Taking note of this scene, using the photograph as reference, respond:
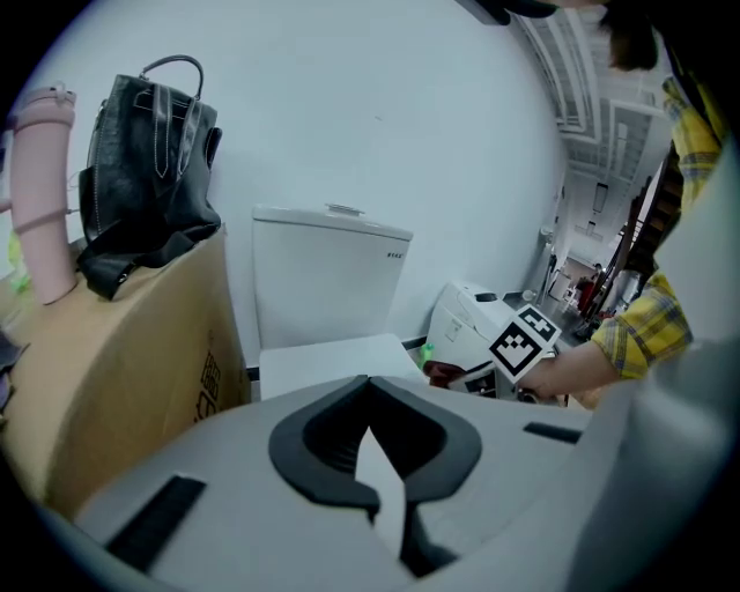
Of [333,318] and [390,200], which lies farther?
[390,200]

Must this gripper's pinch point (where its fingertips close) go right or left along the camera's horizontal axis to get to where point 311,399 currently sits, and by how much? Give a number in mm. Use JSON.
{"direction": "left", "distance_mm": 36}

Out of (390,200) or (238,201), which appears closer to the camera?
(238,201)

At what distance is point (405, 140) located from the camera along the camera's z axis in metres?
0.469

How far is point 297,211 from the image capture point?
273 mm

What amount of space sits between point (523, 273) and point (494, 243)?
1.182 metres

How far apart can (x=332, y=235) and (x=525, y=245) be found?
1.959 m

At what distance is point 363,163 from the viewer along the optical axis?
46.0cm

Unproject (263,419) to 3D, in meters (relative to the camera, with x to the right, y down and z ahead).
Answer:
(-0.044, 0.052, 0.057)

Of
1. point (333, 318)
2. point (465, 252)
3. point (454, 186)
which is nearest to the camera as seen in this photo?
point (333, 318)

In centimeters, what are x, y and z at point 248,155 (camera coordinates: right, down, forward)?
(-30.4, -34.9, 31.6)

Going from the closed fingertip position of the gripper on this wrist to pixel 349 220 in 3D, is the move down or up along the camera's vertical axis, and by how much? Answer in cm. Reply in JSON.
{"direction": "up", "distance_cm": 19.8}

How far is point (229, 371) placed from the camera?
36.3cm

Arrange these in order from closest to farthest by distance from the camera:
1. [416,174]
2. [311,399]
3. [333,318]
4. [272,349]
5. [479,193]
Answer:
1. [311,399]
2. [272,349]
3. [333,318]
4. [416,174]
5. [479,193]

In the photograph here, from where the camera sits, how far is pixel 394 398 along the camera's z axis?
0.079 metres

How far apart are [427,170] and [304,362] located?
2.425ft

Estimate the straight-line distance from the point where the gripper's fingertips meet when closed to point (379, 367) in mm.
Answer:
301

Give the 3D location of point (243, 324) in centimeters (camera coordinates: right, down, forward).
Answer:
(-43.3, 10.4, 52.2)

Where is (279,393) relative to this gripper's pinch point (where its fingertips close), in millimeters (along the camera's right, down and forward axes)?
(-170, 126, 160)

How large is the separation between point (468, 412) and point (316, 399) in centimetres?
7.1

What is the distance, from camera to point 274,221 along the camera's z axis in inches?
10.40

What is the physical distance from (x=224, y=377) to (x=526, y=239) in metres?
2.246

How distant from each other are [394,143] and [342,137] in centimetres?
17.8

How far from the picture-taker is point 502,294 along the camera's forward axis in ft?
5.093

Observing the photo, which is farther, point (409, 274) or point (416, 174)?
point (409, 274)

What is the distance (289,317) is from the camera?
367 mm

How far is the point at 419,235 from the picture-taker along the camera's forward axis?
691 mm
